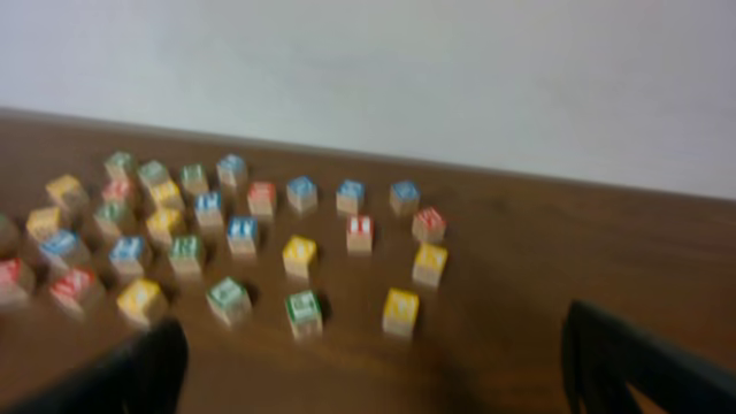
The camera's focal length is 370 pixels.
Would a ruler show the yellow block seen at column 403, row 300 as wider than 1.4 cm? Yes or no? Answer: yes
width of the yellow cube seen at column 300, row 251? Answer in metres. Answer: approx. 0.036 m
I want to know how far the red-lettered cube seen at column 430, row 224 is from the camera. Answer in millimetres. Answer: approx. 450 mm
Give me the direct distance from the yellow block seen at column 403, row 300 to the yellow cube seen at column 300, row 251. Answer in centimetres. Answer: approx. 12.7 cm
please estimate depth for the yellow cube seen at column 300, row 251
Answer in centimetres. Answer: approx. 41.8 cm
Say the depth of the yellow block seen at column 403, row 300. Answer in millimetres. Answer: approx. 372 mm
